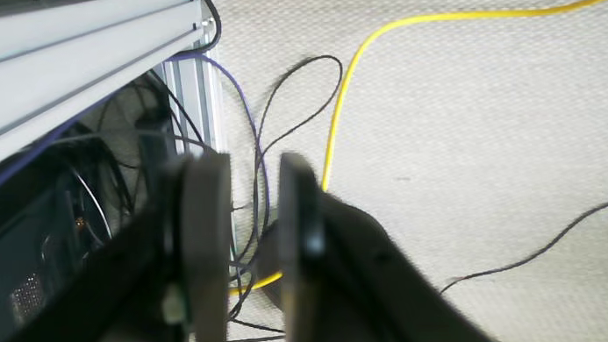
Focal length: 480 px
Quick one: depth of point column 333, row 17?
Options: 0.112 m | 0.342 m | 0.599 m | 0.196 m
0.599 m
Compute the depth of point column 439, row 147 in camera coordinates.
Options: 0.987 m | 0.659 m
0.659 m
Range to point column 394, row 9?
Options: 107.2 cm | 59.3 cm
59.3 cm
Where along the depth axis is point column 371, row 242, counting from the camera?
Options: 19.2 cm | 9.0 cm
9.0 cm
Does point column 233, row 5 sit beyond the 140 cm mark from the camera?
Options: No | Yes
No
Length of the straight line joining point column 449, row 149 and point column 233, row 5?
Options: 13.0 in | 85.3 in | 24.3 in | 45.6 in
13.0 in
